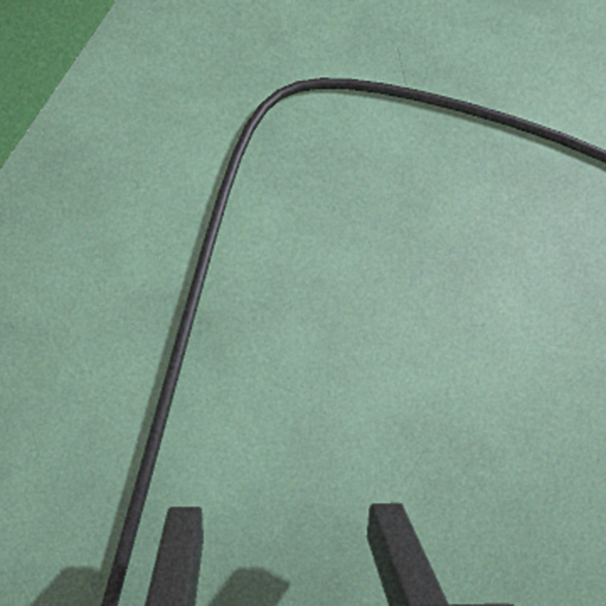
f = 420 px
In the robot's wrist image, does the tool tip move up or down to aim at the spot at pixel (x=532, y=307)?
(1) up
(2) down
1
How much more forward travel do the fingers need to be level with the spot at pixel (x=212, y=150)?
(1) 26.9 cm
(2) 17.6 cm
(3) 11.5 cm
3
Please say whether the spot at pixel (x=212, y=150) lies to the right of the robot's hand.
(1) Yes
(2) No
2
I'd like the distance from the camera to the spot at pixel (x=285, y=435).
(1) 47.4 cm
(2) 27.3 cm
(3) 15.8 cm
3
